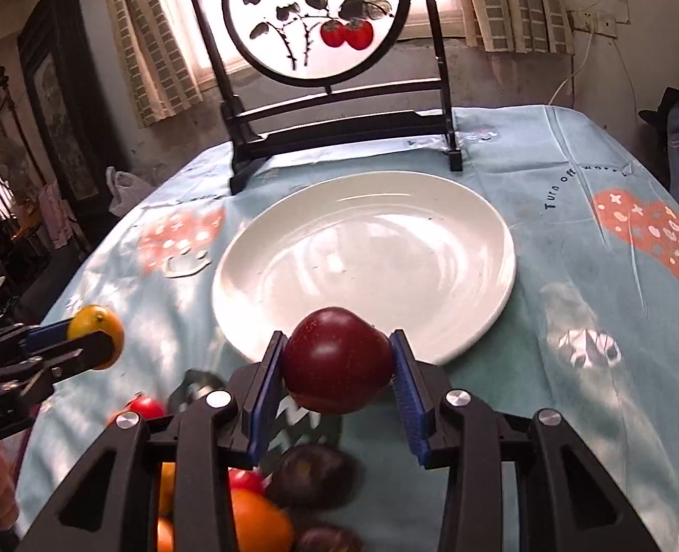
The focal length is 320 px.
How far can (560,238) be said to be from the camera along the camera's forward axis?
0.761 feet

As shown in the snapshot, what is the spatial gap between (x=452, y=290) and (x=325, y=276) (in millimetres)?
111

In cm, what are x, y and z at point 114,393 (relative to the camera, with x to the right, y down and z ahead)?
(-21.9, 11.8, 23.6)

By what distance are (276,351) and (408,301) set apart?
0.499ft

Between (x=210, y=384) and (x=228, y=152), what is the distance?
57.2cm

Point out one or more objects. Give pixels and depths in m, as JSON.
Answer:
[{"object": "dark red plum", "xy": [337, 361], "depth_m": 0.098}]

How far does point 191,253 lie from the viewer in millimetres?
369

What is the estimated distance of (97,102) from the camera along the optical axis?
1046 millimetres

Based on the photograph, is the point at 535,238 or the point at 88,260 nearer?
the point at 535,238

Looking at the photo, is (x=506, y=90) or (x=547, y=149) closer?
(x=547, y=149)

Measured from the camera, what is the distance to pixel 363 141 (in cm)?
45.2

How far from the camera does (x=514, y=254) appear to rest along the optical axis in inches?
8.23

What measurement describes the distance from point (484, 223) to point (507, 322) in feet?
0.326

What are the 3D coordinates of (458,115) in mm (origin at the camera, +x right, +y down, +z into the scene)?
(221, -294, 497)

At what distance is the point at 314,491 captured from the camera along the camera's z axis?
0.141 m

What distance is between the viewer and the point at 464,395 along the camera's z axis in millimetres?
80

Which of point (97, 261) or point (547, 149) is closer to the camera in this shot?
point (547, 149)

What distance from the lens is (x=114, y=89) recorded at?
3.442 feet
